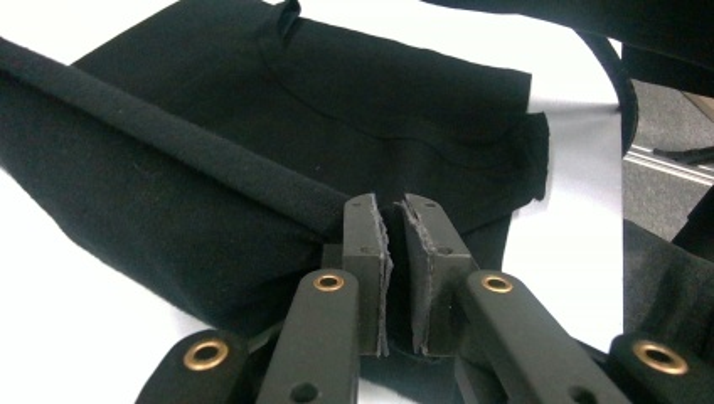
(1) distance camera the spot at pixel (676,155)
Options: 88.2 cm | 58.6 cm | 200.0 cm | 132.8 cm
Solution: 132.8 cm
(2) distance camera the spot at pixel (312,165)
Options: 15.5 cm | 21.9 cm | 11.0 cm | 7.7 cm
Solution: 21.9 cm
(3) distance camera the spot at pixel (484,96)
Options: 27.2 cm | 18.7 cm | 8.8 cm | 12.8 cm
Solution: 27.2 cm
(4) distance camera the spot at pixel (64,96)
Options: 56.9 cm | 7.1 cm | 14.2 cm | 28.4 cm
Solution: 14.2 cm
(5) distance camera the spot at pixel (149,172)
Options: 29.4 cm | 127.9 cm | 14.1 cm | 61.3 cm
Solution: 14.1 cm
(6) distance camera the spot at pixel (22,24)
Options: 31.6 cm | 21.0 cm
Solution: 31.6 cm
